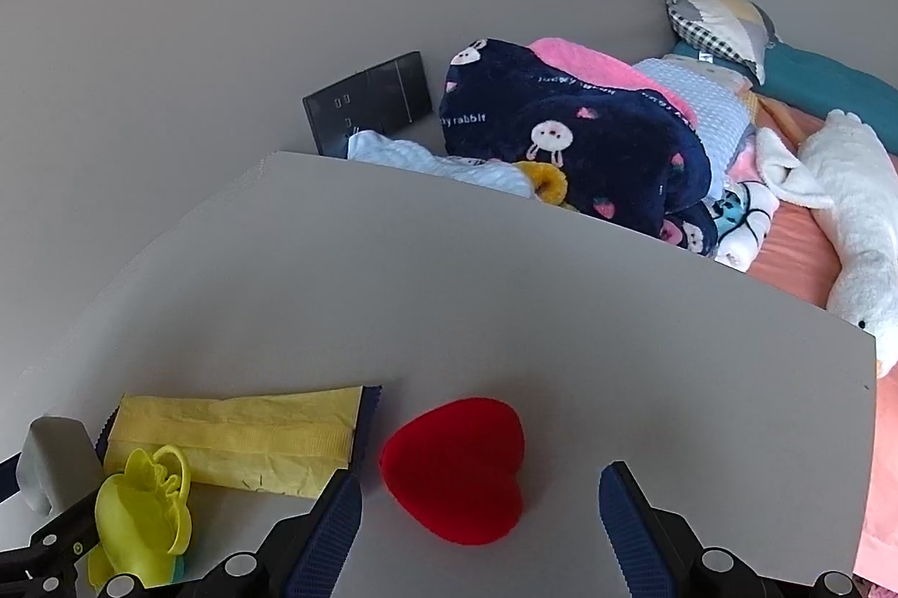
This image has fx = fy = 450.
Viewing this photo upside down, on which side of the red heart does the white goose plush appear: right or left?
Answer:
left
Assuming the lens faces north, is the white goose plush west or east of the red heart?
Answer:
east
